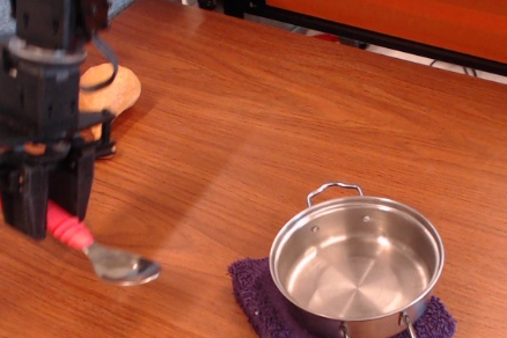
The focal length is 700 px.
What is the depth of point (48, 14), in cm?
36.8
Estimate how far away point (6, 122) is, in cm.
39.8
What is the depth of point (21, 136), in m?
0.384
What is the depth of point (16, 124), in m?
0.398
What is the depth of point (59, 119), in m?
0.398
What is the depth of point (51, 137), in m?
0.397
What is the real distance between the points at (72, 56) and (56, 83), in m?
0.019
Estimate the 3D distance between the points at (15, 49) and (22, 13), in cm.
1.9
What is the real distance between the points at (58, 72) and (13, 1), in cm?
4.2
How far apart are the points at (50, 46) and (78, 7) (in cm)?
2.6
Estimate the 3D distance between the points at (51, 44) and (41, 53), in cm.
0.8
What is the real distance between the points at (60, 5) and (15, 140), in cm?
7.6
